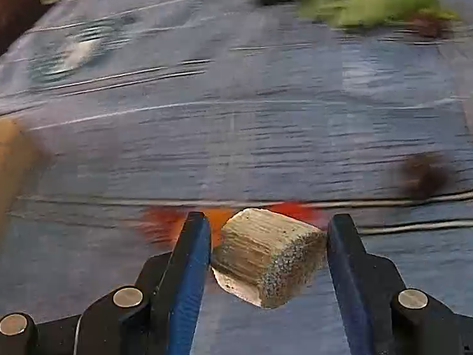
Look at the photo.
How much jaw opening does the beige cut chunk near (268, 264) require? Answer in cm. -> 3.1
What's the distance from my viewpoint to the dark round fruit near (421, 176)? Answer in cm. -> 17.5
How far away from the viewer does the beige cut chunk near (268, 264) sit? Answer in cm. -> 10.7
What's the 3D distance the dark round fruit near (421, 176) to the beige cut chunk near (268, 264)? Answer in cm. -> 10.1
